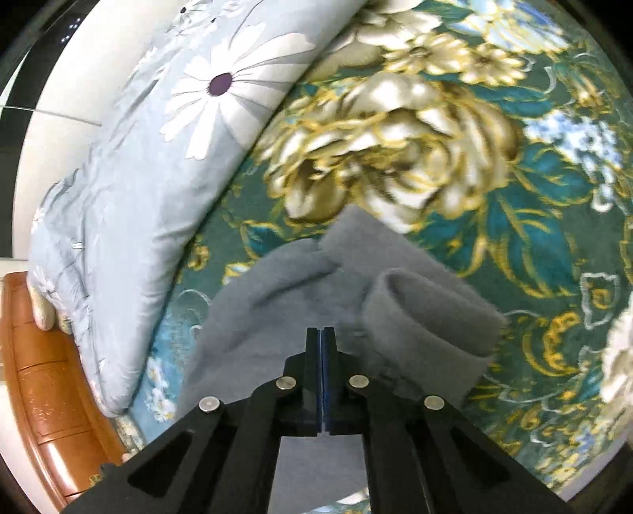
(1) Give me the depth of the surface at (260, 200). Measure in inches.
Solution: Maybe 9.5 in.
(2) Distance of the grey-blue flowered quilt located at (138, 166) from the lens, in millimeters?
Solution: That's 304 mm.
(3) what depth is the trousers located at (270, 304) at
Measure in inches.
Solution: The trousers located at (270, 304) sits about 7.5 in away.
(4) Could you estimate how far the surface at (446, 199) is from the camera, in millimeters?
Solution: That's 160 mm.
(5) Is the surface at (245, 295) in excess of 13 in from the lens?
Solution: No.
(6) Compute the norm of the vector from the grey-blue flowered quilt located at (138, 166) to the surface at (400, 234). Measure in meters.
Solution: Somewhere around 0.418 m.
